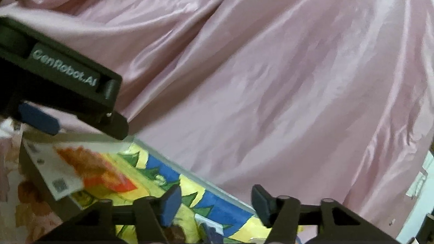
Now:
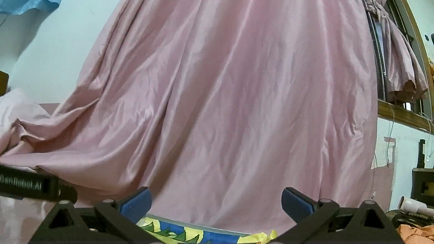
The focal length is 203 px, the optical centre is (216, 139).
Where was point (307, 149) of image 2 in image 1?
[361, 137]
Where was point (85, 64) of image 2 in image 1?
out of view
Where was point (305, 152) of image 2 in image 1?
[357, 140]
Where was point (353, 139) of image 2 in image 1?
[405, 151]
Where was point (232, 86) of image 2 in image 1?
[303, 26]
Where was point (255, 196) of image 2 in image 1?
[286, 168]
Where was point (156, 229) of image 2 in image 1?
[140, 164]
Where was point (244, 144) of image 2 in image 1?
[300, 94]
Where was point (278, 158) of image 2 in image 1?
[331, 131]
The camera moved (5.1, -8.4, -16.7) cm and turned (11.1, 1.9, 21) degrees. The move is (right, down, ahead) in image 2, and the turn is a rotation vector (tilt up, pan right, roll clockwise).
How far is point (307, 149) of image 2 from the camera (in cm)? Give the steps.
Match in image 1: (361, 137)
Lens distortion: too large to triangulate
Depth ≈ 60.9 cm
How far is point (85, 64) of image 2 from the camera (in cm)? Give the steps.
Match in image 1: out of view, so can't triangulate
Depth ≈ 51.8 cm
